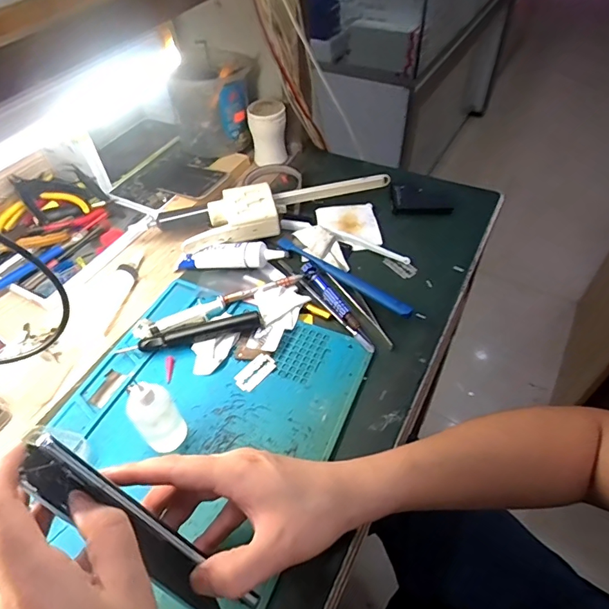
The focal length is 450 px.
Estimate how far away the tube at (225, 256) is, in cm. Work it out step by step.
Edge pixels: (183, 258), (288, 255)
Physical size ≈ 12.4 cm
Apparent size = √((288 − 183)² + (258 − 255)²) = 105 px
Distance from the camera = focal length × physical size / apparent size = 450 × 12.4 / 105 = 53.1 cm
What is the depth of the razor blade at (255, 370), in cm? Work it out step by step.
Edge pixels: (238, 387), (271, 357)
Physical size ≈ 4.5 cm
Apparent size = √((271 − 238)² + (387 − 357)²) = 45 px
Distance from the camera = focal length × physical size / apparent size = 450 × 4.5 / 45 = 45.0 cm
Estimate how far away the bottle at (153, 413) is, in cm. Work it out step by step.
Edge pixels: (135, 383), (174, 451)
Physical size ≈ 6.5 cm
Apparent size = √((174 − 135)² + (451 − 383)²) = 78 px
Distance from the camera = focal length × physical size / apparent size = 450 × 6.5 / 78 = 37.5 cm
